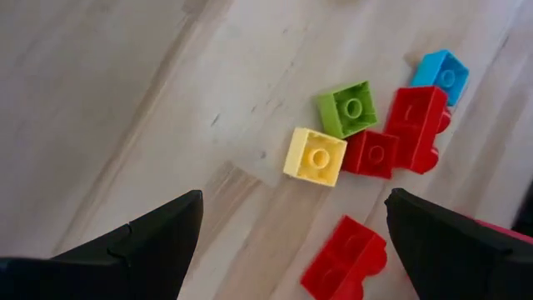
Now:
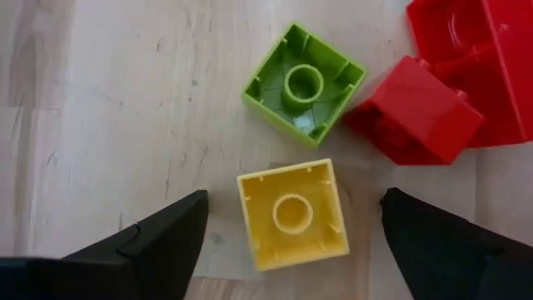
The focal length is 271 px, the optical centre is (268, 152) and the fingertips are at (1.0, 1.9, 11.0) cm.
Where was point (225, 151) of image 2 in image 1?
[290, 110]
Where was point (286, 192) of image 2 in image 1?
[322, 147]
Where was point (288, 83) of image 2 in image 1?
[347, 105]
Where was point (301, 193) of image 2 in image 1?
[328, 151]
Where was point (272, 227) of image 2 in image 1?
[308, 160]
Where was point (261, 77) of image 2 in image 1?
[336, 94]
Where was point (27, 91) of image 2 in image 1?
[197, 7]
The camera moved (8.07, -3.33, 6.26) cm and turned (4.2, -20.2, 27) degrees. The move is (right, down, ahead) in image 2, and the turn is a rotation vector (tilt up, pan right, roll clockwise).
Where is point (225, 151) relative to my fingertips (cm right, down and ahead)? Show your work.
Match in image 1: (290, 110)
Lens distortion: small
Without the rotation = (290, 110) rotated by (-4.2, 20.2, -27) degrees = (369, 98)
Disparity in x = 369 − 225 = 144 px
Pixels from centre = 369 − 268 = 101 px
Depth = (focal length × move right − pixels from centre × move ahead) / disparity = (271 × 8.07 − 101 × 6.26) / 144 = (2186.97 − 632.26) / 144 = 1554.71 / 144 = 10.8 cm
Right of the camera = (x − centre x) × depth / focal length = (225 − 268) × 10.8 / 271 = -1.7 cm
Down from the camera = (y − centre y) × depth / focal length = (151 − 152) × 10.8 / 271 = 0.0 cm
From the fingertips = (right, down, depth) − fingertips = (-1.7, 0.0, 10.8) − (1.0, 1.9, 11.0) = (-2.7, -1.9, -0.2) cm
Is that point where the fingertips would close? no
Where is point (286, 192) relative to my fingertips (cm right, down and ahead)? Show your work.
Match in image 1: (322, 147)
Lens distortion: small
Without the rotation = (322, 147) rotated by (-4.2, 20.2, -27) degrees = (425, 115)
Disparity in x = 425 − 286 = 139 px
Pixels from centre = 425 − 268 = 157 px
Depth = (focal length × move right − pixels from centre × move ahead) / disparity = (271 × 8.07 − 157 × 6.26) / 139 = (2186.97 − 982.82) / 139 = 1204.15 / 139 = 8.7 cm
Right of the camera = (x − centre x) × depth / focal length = (286 − 268) × 8.7 / 271 = 0.6 cm
Down from the camera = (y − centre y) × depth / focal length = (192 − 152) × 8.7 / 271 = 1.3 cm
From the fingertips = (right, down, depth) − fingertips = (0.6, 1.3, 8.7) − (1.0, 1.9, 11.0) = (-0.4, -0.6, -2.3) cm
Is that point where the fingertips would close? maybe
